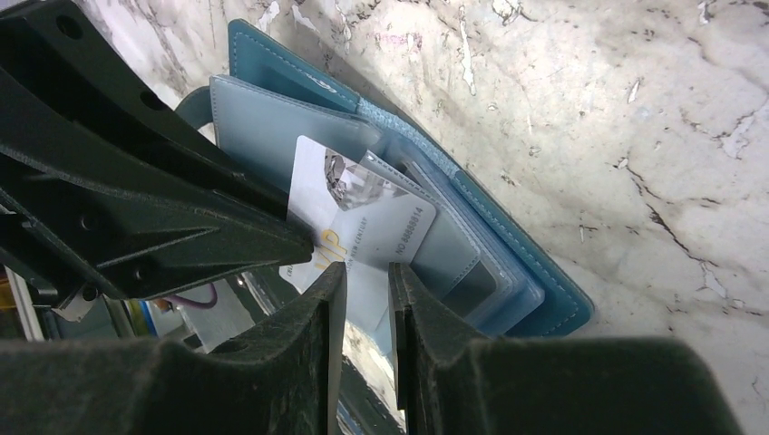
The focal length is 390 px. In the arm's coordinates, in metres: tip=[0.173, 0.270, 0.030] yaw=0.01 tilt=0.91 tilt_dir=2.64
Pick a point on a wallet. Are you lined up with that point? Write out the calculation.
Wallet: at (490, 274)
Spot straight below the gripper: (377, 264)
Gap right in the image ≈ 0.043 m
Gap up in the image ≈ 0.015 m, after correcting for the viewing angle (in raw pixels, the point is below the landing spot)
Image right, in the arm's axes = (cos(yaw), sin(yaw)) = (cos(0.01), sin(0.01)) = (1.000, 0.010)
Image up, in the arm's axes = (-sin(yaw), cos(yaw)) = (-0.010, 1.000)
Move = gap right × image right + gap up × image up = 0.043 × (1.000, 0.010) + 0.015 × (-0.010, 1.000) = (0.043, 0.015) m
New position = tip + move = (0.173, 0.270) + (0.043, 0.015) = (0.216, 0.285) m
Length of the move = √(0.043² + 0.015²) = 0.046 m
Lined up (within 0.02 m)? 0.046 ≥ 0.02, so no
